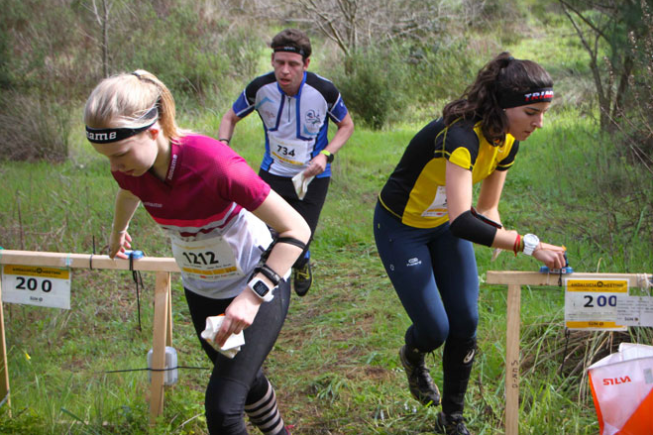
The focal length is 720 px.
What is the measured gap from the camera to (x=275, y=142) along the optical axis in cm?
576

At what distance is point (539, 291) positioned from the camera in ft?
17.5

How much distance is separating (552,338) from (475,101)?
6.26ft

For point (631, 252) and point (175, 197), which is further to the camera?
point (631, 252)

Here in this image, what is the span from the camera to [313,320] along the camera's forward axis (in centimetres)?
571

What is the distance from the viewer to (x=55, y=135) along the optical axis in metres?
10.1

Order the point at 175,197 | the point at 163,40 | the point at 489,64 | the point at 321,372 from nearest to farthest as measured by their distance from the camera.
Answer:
1. the point at 175,197
2. the point at 489,64
3. the point at 321,372
4. the point at 163,40

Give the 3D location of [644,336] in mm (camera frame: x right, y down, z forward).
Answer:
(1855, 694, 4144)

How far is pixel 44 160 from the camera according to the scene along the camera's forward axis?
9980 mm

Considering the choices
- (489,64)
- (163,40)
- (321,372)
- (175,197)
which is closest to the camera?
(175,197)

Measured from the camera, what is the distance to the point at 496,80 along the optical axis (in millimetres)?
3268

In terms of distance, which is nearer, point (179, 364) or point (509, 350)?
point (509, 350)

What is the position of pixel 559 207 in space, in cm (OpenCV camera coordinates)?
(245, -10, 750)

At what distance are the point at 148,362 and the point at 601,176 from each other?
5.47 meters

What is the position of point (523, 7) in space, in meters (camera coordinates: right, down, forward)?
(6.96, -7.41, 25.07)

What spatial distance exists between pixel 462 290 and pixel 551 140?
286 inches

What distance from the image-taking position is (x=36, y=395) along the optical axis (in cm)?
419

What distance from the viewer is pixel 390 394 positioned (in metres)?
4.25

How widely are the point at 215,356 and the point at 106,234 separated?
367 centimetres

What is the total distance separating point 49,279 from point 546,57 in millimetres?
17033

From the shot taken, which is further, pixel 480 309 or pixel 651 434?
pixel 480 309

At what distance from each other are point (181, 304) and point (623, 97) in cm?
649

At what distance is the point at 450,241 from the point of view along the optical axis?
3695mm
